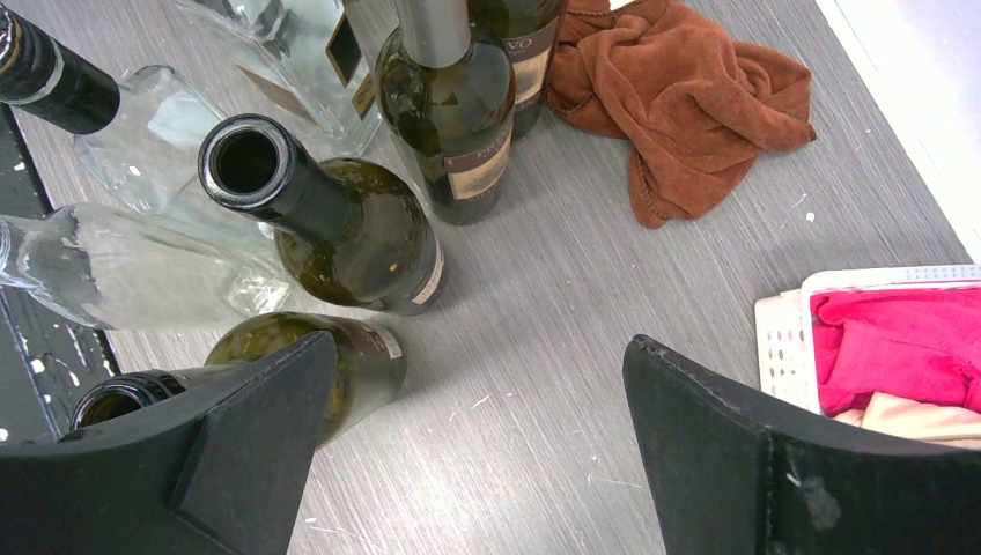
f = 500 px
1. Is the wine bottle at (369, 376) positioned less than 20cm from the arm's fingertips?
Yes
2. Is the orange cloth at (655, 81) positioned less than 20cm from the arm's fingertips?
No
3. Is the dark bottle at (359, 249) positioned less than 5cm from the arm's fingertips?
No
